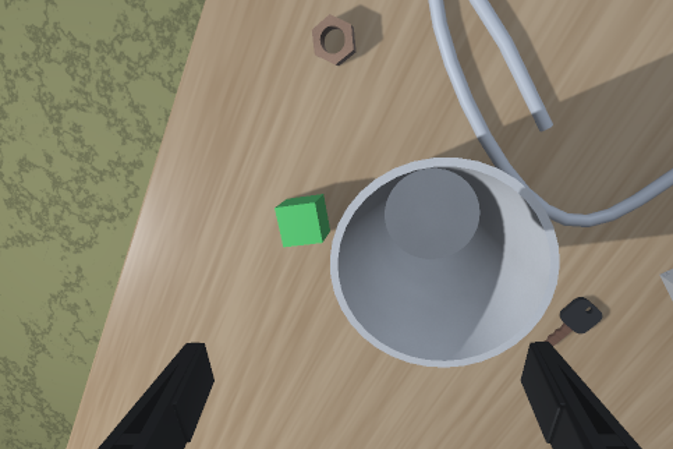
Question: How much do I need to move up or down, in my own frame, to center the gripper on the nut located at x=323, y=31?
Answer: Up: 0.068 metres.

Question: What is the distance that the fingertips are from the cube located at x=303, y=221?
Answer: 0.123 metres.

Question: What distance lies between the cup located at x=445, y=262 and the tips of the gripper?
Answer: 0.131 metres.

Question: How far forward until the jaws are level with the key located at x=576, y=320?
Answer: 0.107 metres.

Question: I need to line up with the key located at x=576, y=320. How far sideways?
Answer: Right: 0.120 metres.

